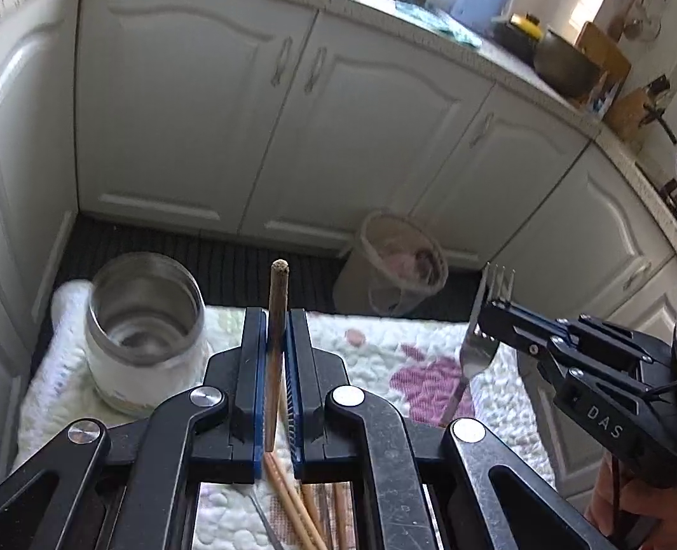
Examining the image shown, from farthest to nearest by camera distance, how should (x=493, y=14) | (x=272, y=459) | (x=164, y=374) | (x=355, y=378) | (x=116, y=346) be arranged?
1. (x=493, y=14)
2. (x=355, y=378)
3. (x=272, y=459)
4. (x=164, y=374)
5. (x=116, y=346)

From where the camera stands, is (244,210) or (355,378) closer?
(355,378)

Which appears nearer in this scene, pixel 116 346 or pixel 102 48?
pixel 116 346

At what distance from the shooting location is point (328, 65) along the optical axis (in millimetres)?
709

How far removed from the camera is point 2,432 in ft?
1.473

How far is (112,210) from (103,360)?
836 mm

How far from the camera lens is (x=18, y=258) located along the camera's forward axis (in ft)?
1.671

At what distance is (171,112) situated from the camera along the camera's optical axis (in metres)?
0.724

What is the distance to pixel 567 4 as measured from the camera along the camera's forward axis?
107.3cm

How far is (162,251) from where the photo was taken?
0.996 metres

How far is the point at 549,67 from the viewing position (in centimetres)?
92.9

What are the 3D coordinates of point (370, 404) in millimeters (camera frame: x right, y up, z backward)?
(7, -27, -80)

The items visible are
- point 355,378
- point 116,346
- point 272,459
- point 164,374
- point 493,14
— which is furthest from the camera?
point 493,14

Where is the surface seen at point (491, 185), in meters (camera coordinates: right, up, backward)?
(0.466, 0.252, -1.091)

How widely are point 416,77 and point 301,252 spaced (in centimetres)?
61.6

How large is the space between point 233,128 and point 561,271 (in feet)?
3.486

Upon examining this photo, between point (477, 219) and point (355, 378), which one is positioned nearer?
point (355, 378)

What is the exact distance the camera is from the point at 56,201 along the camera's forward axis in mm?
683

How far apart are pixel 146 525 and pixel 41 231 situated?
0.807 m

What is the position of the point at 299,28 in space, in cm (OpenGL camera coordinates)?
(-6.0, 46.1, -63.3)

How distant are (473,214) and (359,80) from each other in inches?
24.31

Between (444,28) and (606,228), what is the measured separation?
74.3 centimetres

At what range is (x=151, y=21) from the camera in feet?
1.805
